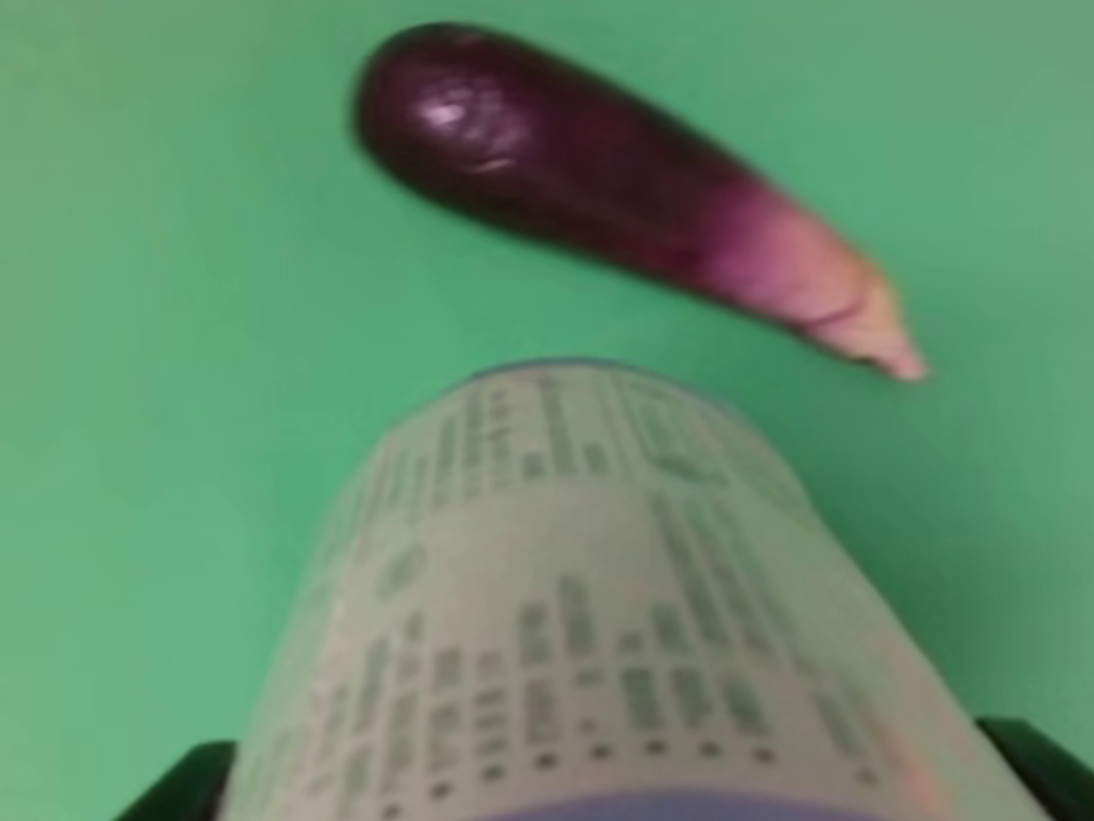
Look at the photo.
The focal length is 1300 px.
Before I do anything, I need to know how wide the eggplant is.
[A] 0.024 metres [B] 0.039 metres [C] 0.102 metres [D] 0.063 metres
B
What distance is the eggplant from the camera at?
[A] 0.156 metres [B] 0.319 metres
B
